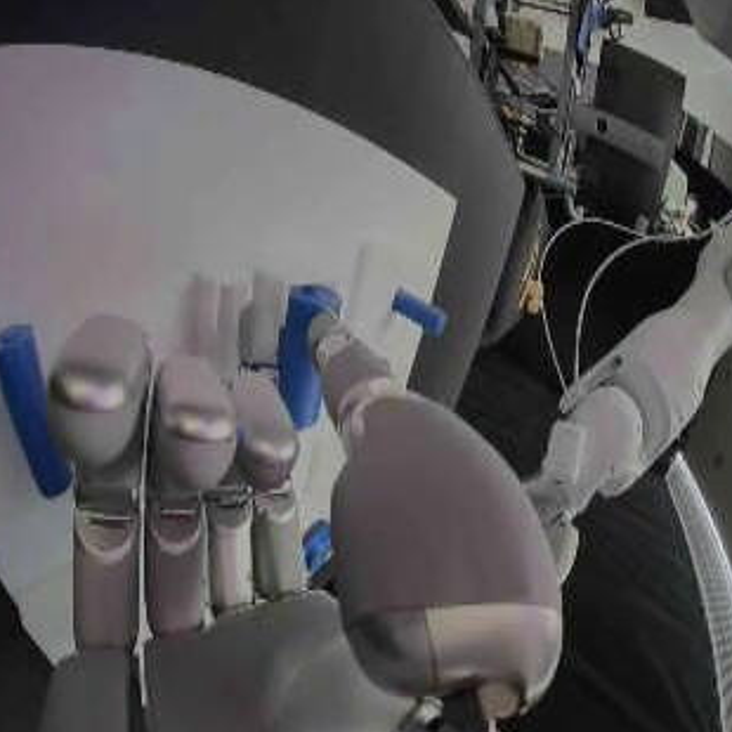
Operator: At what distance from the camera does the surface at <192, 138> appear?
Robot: 9.7 cm
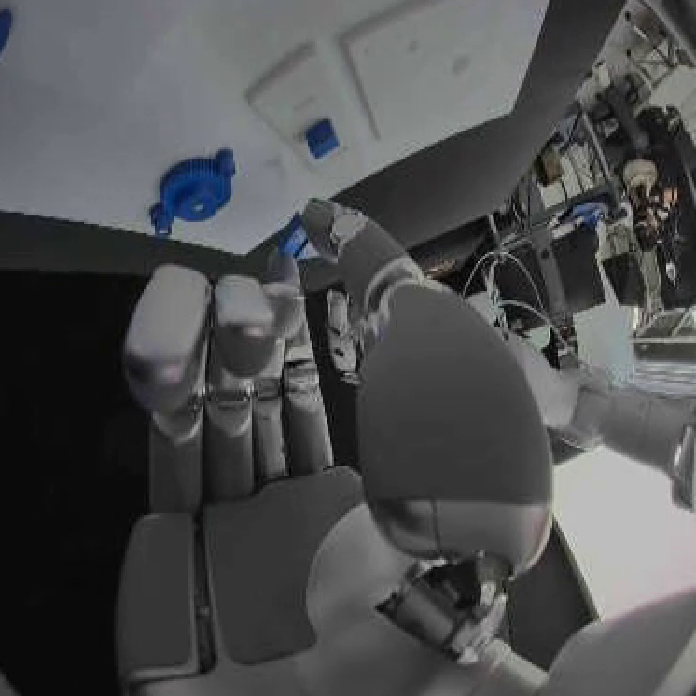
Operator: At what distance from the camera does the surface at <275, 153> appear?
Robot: 18.1 cm
